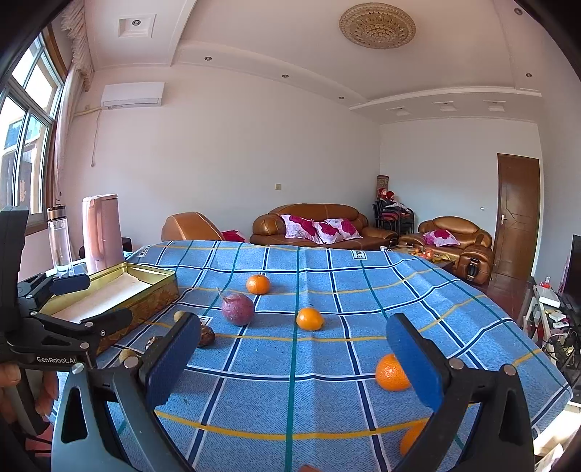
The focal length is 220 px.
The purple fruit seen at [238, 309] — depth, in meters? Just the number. 0.31
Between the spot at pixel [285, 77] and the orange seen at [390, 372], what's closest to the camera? orange seen at [390, 372]
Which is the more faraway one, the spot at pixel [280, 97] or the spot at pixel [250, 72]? spot at pixel [280, 97]
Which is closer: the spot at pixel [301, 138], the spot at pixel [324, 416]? spot at pixel [324, 416]
